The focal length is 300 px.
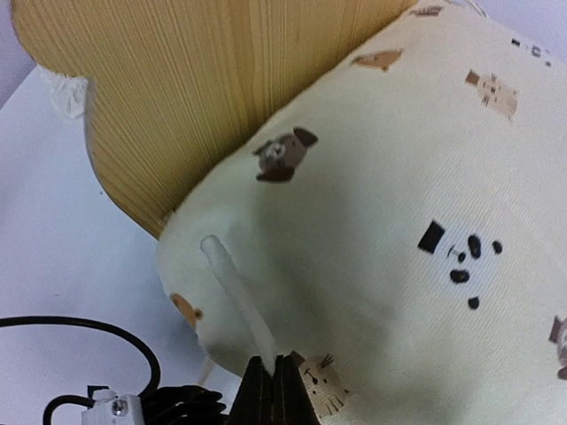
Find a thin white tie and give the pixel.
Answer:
[235,292]

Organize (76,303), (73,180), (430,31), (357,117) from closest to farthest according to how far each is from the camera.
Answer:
(357,117)
(430,31)
(76,303)
(73,180)

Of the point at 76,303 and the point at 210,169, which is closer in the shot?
the point at 210,169

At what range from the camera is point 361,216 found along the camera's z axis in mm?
106

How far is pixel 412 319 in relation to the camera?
0.088m

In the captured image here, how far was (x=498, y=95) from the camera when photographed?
0.395 feet

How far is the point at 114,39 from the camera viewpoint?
0.250ft

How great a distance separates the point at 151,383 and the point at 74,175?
0.795 feet

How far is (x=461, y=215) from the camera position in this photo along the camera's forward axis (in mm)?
97

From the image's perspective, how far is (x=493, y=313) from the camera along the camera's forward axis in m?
0.081

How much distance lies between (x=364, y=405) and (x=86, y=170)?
0.347 metres

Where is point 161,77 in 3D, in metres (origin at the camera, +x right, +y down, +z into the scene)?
(-0.044, -0.052, 0.102)

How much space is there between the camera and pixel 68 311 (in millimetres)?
240

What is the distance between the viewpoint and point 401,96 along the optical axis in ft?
0.412

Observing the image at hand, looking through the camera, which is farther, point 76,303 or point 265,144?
point 76,303

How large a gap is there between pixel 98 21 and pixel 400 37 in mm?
163

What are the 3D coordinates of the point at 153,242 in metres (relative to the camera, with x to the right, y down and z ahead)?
(-0.116, 0.027, 0.269)

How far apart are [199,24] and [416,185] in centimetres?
10.1
